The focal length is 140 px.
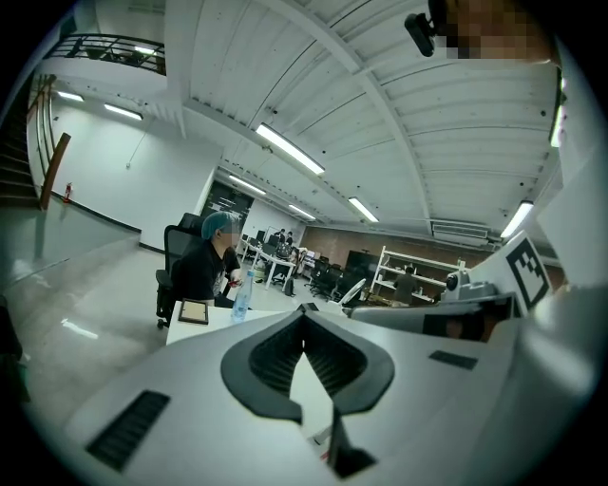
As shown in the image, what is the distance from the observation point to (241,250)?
5.50 m

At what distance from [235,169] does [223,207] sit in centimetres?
144.5

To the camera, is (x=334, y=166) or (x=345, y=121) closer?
(x=345, y=121)

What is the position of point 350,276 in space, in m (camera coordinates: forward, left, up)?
(3.965, -1.378, -1.004)

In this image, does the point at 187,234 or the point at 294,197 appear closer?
the point at 187,234

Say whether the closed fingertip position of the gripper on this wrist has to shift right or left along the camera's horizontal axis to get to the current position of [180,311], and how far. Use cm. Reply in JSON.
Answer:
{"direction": "left", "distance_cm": 45.9}

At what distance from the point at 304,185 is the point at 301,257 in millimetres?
2034

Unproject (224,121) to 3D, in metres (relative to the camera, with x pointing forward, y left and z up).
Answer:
(1.804, 1.302, 2.038)

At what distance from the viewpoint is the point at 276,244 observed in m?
3.50

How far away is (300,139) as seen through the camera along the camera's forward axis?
2.08 m

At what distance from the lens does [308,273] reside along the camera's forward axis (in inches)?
225.04

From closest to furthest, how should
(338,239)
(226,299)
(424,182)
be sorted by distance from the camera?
(226,299) → (424,182) → (338,239)

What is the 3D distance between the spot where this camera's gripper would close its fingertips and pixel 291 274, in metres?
3.73

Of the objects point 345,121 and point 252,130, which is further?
point 252,130

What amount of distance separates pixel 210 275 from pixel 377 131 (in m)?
2.34

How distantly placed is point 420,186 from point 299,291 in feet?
12.11

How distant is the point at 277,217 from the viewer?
517.9 cm

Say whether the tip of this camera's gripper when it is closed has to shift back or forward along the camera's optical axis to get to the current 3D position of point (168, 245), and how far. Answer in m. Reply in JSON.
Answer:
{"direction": "forward", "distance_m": 0.798}

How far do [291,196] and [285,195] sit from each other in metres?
0.22

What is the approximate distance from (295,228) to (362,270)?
2894 millimetres

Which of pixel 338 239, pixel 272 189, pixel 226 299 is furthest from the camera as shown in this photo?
pixel 338 239

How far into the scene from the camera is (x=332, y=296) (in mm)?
4150

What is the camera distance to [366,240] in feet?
14.93

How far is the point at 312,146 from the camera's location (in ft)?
7.21

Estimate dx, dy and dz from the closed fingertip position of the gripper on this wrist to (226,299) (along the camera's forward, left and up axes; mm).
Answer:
(936, 625, -416)

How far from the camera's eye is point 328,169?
8.911 feet

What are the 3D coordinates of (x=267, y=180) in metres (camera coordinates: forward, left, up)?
(4.239, 1.096, 1.929)
